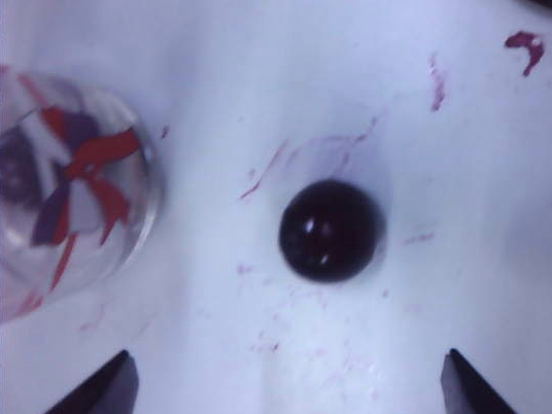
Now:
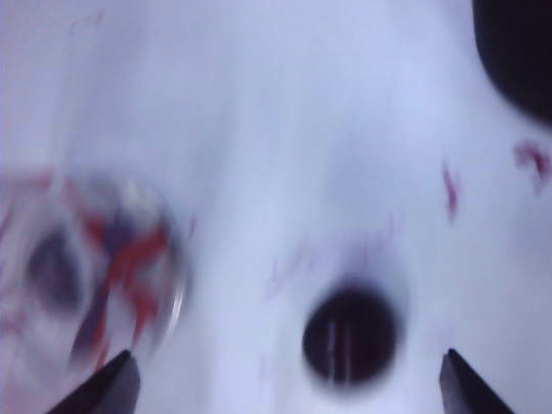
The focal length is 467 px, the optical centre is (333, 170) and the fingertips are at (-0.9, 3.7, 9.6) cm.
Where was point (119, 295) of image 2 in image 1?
[84, 194]
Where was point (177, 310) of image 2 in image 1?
[150, 222]
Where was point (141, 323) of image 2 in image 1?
[110, 228]
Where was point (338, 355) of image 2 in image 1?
[317, 248]
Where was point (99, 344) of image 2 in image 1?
[61, 244]
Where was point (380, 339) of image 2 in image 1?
[361, 232]
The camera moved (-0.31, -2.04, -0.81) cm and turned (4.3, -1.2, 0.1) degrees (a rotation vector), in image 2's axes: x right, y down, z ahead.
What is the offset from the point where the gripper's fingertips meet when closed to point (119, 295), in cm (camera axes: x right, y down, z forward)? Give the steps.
In image 1: (84, 194)
Lens distortion: small
With the camera's turn undone = (84, 194) rotated by (-4.3, 1.2, -0.1) degrees = (95, 229)
Disparity in y = 229 - 295 = -66 px
Pixels from centre = 229 - 170 = 59 px
Depth = (focal length * move down - pixels from centre * move ahead) / disparity = (467 * (-2.04) - 59 * (-0.81)) / (-66) = (-952.68 - (-47.79)) / (-66) = -904.89 / (-66) = 13.7 cm
Right of the camera = (x - centre x) * depth / focal length = (119 - 333) * 13.7 / 467 = -6.3 cm
Down from the camera = (y - centre y) * depth / focal length = (295 - 170) * 13.7 / 467 = 3.7 cm
Offset = (right, down, depth) - fingertips = (-6.3, 3.7, 13.7) - (-0.9, 3.7, 9.6) = (-5.4, 0.0, 4.1) cm
Between the fingers? no
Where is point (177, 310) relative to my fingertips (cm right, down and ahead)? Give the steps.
In image 1: (150, 222)
Lens distortion: small
With the camera's turn undone = (150, 222) rotated by (-4.3, 1.2, -0.1) degrees = (159, 258)
Disparity in y = 258 - 310 = -52 px
Pixels from centre = 258 - 170 = 88 px
Depth = (focal length * move down - pixels from centre * move ahead) / disparity = (467 * (-2.04) - 88 * (-0.81)) / (-52) = (-952.68 - (-71.28)) / (-52) = -881.4 / (-52) = 16.9 cm
Right of the camera = (x - centre x) * depth / focal length = (177 - 333) * 16.9 / 467 = -5.6 cm
Down from the camera = (y - centre y) * depth / focal length = (310 - 170) * 16.9 / 467 = 5.1 cm
Offset = (right, down, depth) - fingertips = (-5.6, 5.1, 16.9) - (-0.9, 3.7, 9.6) = (-4.7, 1.4, 7.3) cm
Between the fingers? no
